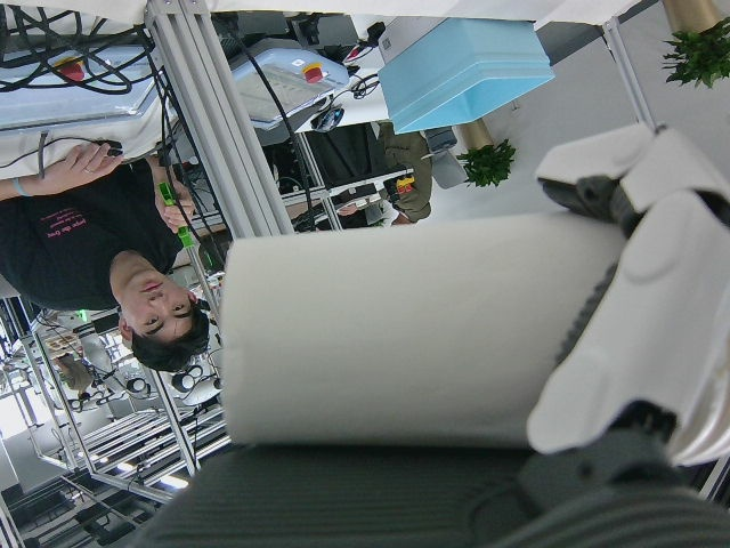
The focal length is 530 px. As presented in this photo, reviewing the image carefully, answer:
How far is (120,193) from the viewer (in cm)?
136.1

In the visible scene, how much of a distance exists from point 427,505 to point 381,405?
0.069 ft

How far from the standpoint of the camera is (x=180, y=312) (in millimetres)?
1310

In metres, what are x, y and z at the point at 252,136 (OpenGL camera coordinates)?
(-0.126, 0.156, -0.585)

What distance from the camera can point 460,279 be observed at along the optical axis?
0.106m

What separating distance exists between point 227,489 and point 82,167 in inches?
44.85

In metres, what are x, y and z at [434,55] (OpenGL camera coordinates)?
(0.122, 0.403, -0.957)

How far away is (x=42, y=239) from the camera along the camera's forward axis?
1250 mm

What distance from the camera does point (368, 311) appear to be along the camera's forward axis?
10.5 centimetres

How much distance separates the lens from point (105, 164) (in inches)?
42.71

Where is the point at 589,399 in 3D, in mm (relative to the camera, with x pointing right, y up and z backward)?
(34, -19, -81)

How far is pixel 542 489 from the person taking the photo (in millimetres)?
81

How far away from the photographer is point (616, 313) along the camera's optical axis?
0.083 metres

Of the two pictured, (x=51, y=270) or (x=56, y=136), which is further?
(x=51, y=270)

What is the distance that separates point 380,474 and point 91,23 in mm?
668

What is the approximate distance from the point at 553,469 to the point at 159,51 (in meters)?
0.617

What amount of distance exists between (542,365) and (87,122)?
3.156ft

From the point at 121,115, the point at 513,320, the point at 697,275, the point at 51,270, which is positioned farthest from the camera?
the point at 51,270

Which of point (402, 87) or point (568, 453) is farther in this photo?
point (402, 87)

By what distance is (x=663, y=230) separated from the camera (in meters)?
0.083

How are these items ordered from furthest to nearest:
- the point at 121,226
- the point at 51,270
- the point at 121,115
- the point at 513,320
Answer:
1. the point at 121,226
2. the point at 51,270
3. the point at 121,115
4. the point at 513,320

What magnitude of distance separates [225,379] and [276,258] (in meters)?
0.028

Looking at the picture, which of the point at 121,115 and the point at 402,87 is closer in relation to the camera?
the point at 121,115
